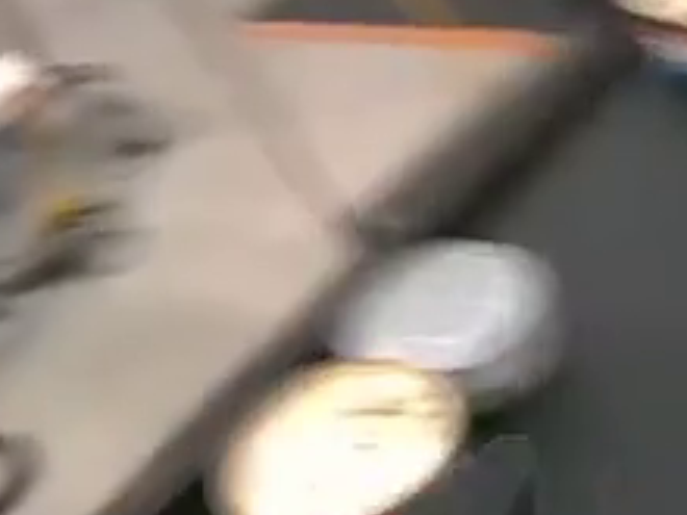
How much deeper does the spot at pixel (4, 385) sit in the image than the spot at pixel (538, 198)? No need to be exact. Don't use digits.
Answer: one hundred seventy-eight centimetres
Quick one: depth of the spot at pixel (491, 419)? No need to be exact. Don't use digits.
Answer: forty-three centimetres
What depth would a depth sensor at the camera report for the spot at pixel (151, 413)? No need to be exact. Don't use digits.
Answer: two hundred six centimetres
